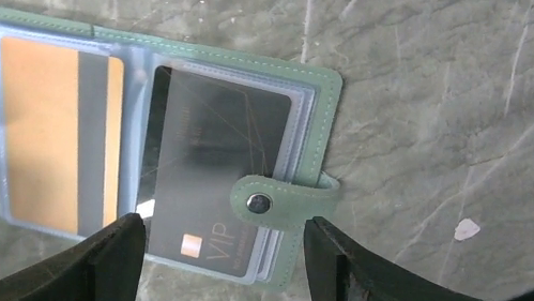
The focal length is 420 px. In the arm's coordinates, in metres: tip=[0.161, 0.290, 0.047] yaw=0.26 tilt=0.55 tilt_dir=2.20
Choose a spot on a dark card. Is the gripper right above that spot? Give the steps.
Dark card: at (214, 130)
Going straight down, the gripper lands at: (252, 182)
Offset right in the picture ≈ -0.017 m
Offset up in the picture ≈ 0.023 m
Picture right, in the arm's axes = (cos(yaw), sin(yaw)) = (cos(0.26), sin(0.26)) = (0.966, 0.257)
Picture up, in the arm's axes = (-sin(yaw), cos(yaw)) = (-0.257, 0.966)
Move = offset right * picture right + offset up * picture up = -0.017 * (0.966, 0.257) + 0.023 * (-0.257, 0.966) = (-0.022, 0.018) m
Goal = tip + move = (0.161, 0.290) + (-0.022, 0.018) = (0.139, 0.308) m
Distance to move = sqrt((-0.022)^2 + 0.018^2) = 0.028 m
Lined up (within 0.02 m)? 0.028 >= 0.02, so no
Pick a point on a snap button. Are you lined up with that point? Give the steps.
Snap button: at (259, 204)
Going straight down, the gripper lands at: (252, 182)
Offset right in the picture ≈ 0.003 m
Offset up in the picture ≈ -0.010 m
Picture right, in the arm's axes = (cos(yaw), sin(yaw)) = (cos(0.26), sin(0.26)) = (0.966, 0.257)
Picture up, in the arm's axes = (-sin(yaw), cos(yaw)) = (-0.257, 0.966)
Move = offset right * picture right + offset up * picture up = 0.003 * (0.966, 0.257) + (-0.010) * (-0.257, 0.966) = (0.005, -0.009) m
Goal = tip + move = (0.161, 0.290) + (0.005, -0.009) = (0.166, 0.281) m
Distance to move = sqrt(0.005^2 + (-0.009)^2) = 0.010 m
Lined up (within 0.02 m)? 0.010 < 0.02, so yes
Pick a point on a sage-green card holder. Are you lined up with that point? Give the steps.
Sage-green card holder: at (97, 123)
Going straight down, the gripper lands at: (252, 182)
Offset right in the picture ≈ -0.070 m
Offset up in the picture ≈ 0.023 m
Picture right, in the arm's axes = (cos(yaw), sin(yaw)) = (cos(0.26), sin(0.26)) = (0.966, 0.257)
Picture up, in the arm's axes = (-sin(yaw), cos(yaw)) = (-0.257, 0.966)
Move = offset right * picture right + offset up * picture up = -0.070 * (0.966, 0.257) + 0.023 * (-0.257, 0.966) = (-0.074, 0.004) m
Goal = tip + move = (0.161, 0.290) + (-0.074, 0.004) = (0.087, 0.294) m
Distance to move = sqrt((-0.074)^2 + 0.004^2) = 0.074 m
Lined up (within 0.02 m)? 0.074 >= 0.02, so no
